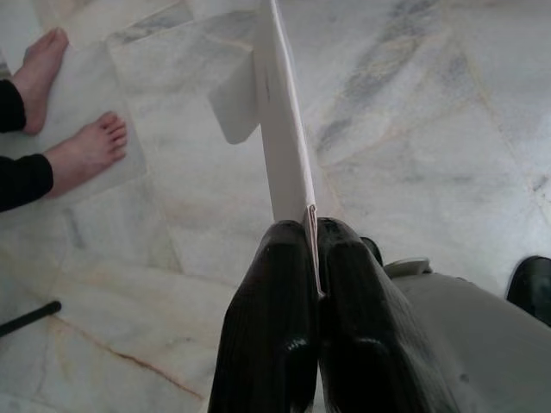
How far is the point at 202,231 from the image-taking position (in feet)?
2.329

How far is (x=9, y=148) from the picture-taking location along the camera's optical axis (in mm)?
836

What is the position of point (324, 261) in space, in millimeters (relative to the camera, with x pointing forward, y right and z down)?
(72, 10, 11)

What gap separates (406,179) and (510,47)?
1.005 ft

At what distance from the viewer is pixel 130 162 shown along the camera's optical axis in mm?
758

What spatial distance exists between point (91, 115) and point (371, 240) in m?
0.666

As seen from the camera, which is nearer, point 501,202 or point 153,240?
point 501,202

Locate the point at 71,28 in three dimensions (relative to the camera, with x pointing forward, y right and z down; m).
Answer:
(0.816, -0.478, -0.416)

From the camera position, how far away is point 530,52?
62.3 cm

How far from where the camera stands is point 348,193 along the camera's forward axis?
64.6cm

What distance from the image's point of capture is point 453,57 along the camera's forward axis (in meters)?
0.641

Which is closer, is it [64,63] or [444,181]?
[444,181]

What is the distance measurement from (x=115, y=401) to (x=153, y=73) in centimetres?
70.3

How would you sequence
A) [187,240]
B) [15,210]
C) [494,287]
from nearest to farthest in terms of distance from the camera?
[494,287] < [187,240] < [15,210]

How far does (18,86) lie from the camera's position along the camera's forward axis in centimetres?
76.2

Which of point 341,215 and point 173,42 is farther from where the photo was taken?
point 173,42

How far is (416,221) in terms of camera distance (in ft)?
2.040

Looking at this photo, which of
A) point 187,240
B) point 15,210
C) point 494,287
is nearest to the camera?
point 494,287

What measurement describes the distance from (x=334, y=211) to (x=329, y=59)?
11.72 inches

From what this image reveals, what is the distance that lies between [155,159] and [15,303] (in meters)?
0.510

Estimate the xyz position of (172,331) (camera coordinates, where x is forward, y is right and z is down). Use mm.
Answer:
(710, -209, 255)

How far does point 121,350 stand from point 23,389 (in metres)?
0.279

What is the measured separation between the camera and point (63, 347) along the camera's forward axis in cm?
78.8
